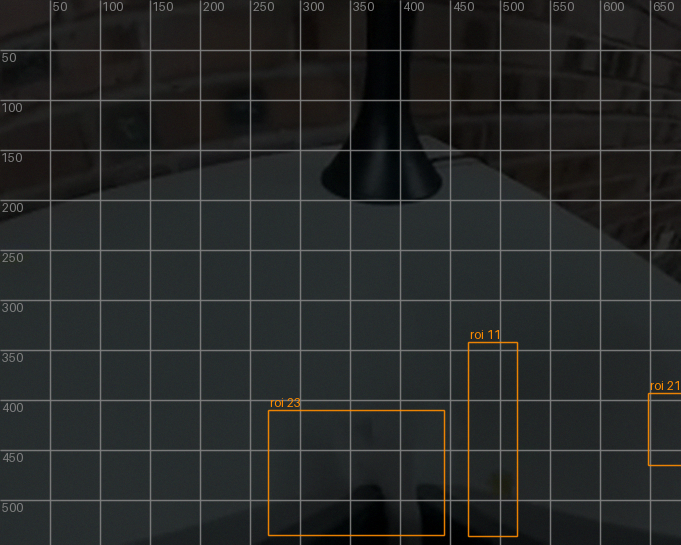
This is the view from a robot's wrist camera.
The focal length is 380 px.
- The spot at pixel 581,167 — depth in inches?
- 22.5 inches
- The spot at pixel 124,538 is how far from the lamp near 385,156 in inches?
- 10.3 inches
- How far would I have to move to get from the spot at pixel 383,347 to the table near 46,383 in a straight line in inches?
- 6.2 inches
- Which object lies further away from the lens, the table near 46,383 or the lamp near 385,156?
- the lamp
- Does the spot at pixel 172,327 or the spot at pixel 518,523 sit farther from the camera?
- the spot at pixel 172,327
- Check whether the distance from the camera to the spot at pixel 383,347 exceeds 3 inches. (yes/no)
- yes
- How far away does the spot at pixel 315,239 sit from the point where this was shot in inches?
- 9.3 inches
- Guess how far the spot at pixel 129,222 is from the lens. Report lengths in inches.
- 10.4 inches
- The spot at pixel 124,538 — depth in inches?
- 3.9 inches
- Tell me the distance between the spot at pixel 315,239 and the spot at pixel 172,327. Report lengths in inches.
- 4.0 inches
